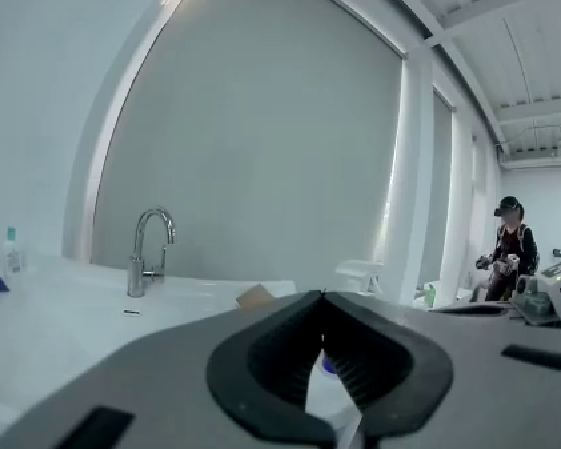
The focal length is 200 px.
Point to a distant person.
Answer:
(512,248)

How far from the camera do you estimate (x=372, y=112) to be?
1.129 metres

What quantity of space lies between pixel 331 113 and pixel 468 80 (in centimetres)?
198.8

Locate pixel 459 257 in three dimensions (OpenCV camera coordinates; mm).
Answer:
(1843, 424, 1617)

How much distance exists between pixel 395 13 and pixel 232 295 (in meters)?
2.145

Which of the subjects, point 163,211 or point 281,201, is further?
point 281,201

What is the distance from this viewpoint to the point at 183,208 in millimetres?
786

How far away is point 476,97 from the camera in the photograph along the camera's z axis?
1.454 m

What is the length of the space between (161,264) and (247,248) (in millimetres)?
392

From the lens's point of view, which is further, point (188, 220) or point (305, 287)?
point (305, 287)

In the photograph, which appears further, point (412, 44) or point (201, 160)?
point (412, 44)

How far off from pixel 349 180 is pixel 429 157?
0.738 m

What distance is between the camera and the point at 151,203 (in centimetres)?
73.5

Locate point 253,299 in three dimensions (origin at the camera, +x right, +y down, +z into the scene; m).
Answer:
(-0.088, 0.236, 0.639)

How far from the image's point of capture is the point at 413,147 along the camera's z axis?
116.9 cm

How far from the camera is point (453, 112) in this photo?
1659mm

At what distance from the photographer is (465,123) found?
5.136ft

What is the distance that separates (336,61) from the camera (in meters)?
0.964
